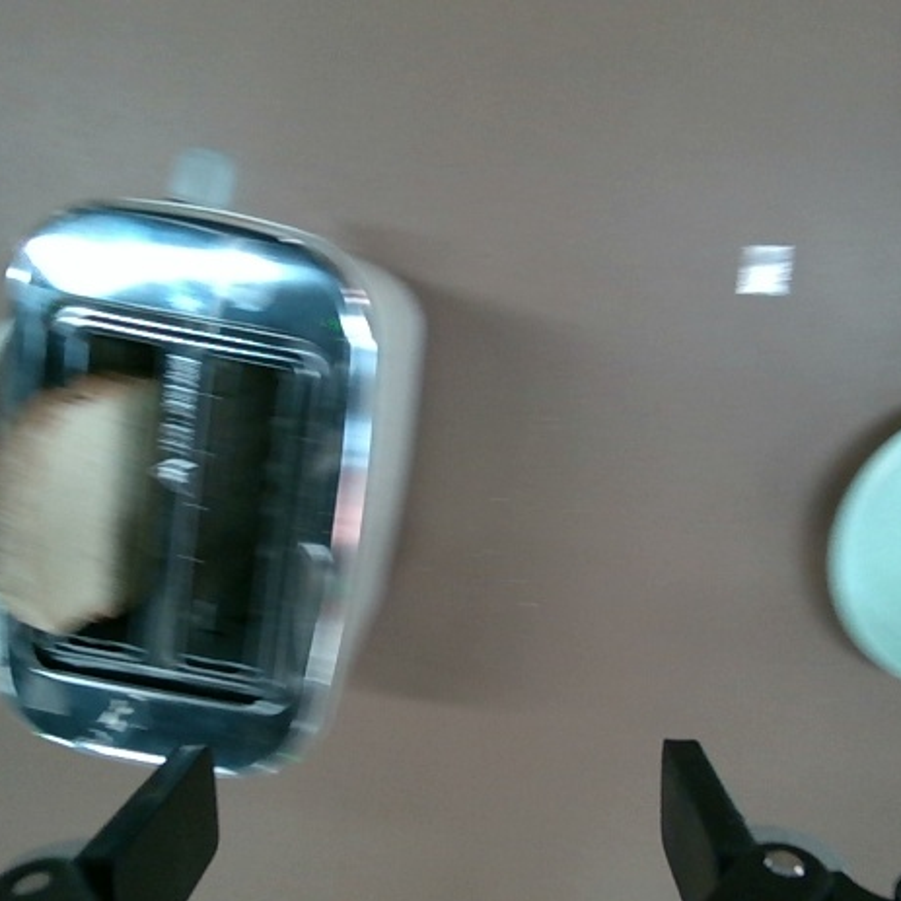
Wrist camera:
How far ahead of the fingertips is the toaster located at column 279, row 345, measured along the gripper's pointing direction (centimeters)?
14.5
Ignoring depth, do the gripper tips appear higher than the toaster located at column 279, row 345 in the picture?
no
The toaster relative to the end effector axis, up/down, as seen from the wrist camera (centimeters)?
up 10.2
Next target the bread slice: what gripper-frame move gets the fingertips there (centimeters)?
left 15.1, up 5.6, forward 12.9
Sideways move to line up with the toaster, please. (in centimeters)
left 7.4
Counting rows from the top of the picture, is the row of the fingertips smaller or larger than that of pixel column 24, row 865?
smaller
